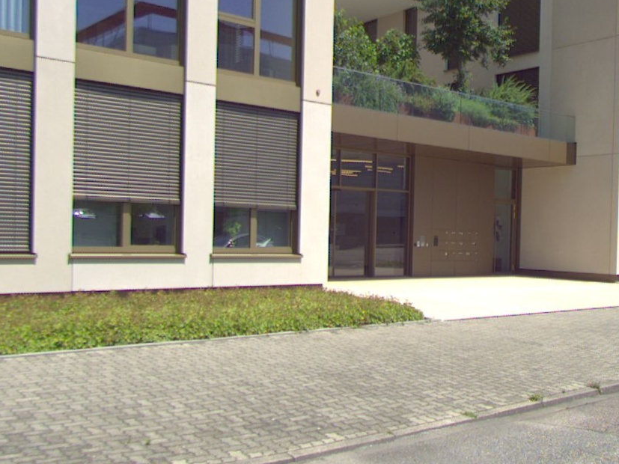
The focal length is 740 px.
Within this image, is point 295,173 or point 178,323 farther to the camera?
point 295,173

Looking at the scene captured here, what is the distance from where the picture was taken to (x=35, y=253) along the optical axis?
13.2 meters

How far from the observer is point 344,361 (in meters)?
8.94

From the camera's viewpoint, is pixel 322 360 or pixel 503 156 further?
pixel 503 156

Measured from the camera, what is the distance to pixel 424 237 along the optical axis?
940 inches

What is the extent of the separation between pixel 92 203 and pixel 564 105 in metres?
17.3

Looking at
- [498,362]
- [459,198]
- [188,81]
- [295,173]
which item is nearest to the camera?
[498,362]

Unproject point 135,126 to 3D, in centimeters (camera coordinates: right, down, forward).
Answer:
(-318, -187, 1425)

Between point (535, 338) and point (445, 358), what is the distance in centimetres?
237

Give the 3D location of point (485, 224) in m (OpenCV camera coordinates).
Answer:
(6.19, -0.23, 25.52)

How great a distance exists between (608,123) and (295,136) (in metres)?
12.7

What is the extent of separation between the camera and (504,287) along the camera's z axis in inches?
771

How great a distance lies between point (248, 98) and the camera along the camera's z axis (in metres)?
15.5

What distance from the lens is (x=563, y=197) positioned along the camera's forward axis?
82.4 feet

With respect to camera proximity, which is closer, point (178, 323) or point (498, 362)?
point (498, 362)

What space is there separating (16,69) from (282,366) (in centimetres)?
757

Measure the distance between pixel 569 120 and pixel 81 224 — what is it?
17.4m

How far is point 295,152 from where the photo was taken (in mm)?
16250

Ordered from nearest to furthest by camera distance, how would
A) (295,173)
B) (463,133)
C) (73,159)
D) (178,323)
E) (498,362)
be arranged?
(498,362) → (178,323) → (73,159) → (295,173) → (463,133)

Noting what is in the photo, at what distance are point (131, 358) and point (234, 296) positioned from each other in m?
4.59

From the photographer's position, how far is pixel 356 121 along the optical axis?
1924cm

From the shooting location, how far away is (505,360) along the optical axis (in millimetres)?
9182

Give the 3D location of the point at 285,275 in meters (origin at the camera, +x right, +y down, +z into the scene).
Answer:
(-0.47, 0.90, 16.00)
